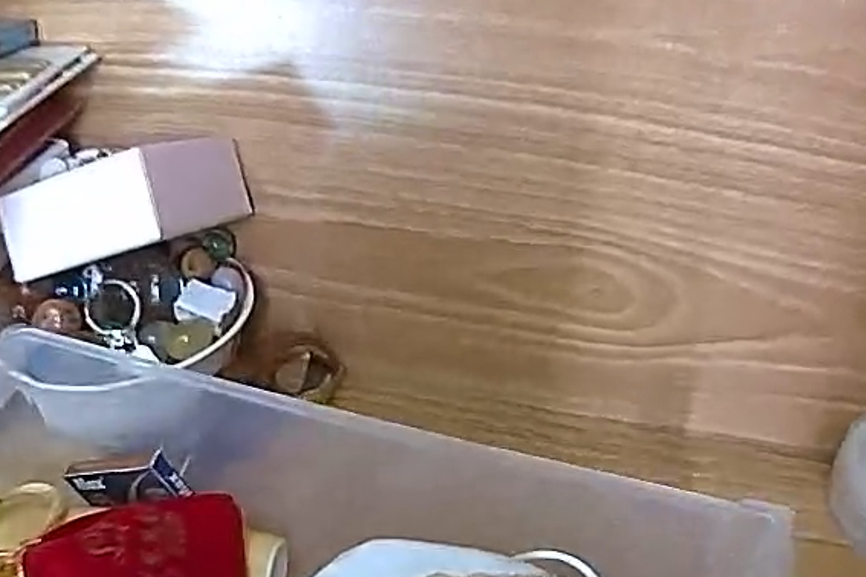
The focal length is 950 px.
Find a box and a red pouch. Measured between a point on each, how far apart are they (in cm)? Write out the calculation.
Box: pixel (118, 203), depth ≈ 31.8 cm
Red pouch: pixel (168, 562), depth ≈ 27.0 cm
Offset across the image ≈ 12.0 cm
Depth offset = 31.8 - 27.0 = 4.8 cm
Distance = √(offset across the image² + depth offset²) = √(12.0² + 4.8²) = 12.9 cm
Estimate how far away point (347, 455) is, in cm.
28.2
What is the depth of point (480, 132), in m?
0.344
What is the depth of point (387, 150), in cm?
35.8
